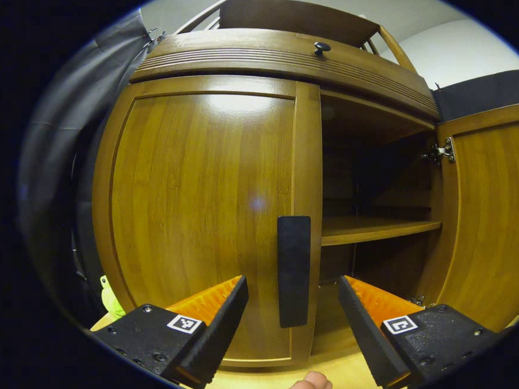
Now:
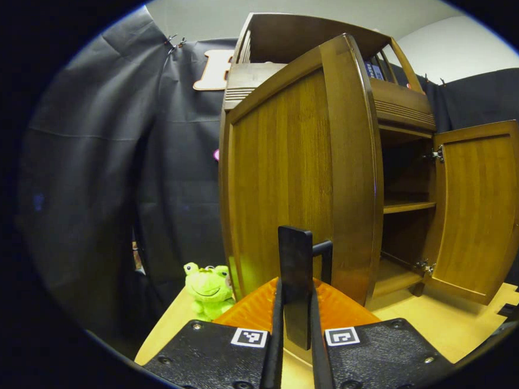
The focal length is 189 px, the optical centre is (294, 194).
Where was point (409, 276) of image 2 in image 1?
hidden
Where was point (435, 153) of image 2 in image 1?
[441, 149]
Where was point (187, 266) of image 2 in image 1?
[102, 279]
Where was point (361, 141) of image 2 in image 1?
moved
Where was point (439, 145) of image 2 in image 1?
[446, 138]
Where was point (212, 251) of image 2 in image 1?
hidden
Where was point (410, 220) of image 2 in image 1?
[400, 246]
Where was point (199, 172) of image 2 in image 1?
hidden
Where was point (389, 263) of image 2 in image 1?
hidden
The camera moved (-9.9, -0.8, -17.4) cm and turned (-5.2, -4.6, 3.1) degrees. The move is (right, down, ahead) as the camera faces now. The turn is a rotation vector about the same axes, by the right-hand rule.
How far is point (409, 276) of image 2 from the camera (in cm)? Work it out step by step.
Match in image 1: hidden, so can't triangulate
Depth ≈ 49.3 cm
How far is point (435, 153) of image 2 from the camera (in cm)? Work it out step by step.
Match in image 1: (441, 149)
Lens distortion: too large to triangulate
Depth ≈ 41.7 cm
